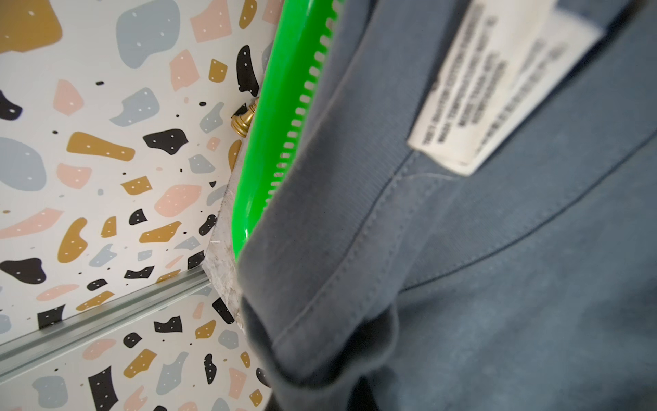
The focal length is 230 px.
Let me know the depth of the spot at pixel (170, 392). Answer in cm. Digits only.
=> 35.6
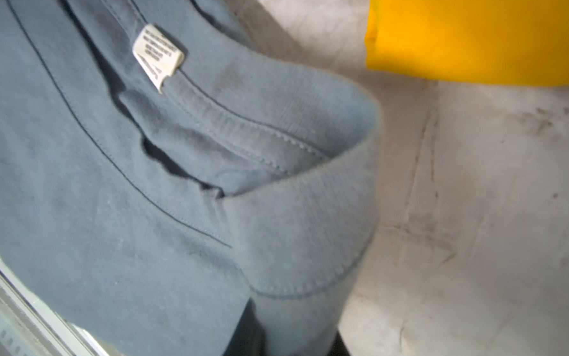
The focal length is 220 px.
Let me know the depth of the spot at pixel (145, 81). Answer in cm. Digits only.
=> 9.1
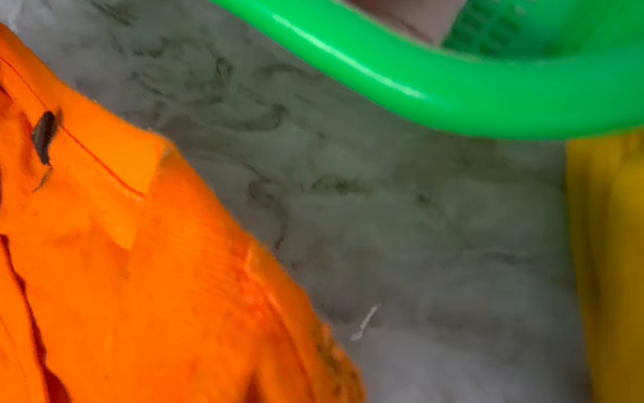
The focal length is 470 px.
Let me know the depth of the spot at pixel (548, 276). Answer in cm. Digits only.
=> 20.3
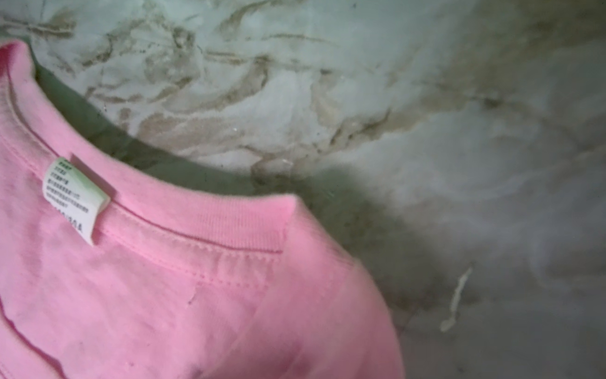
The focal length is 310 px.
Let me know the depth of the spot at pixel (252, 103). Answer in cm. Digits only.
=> 11.2
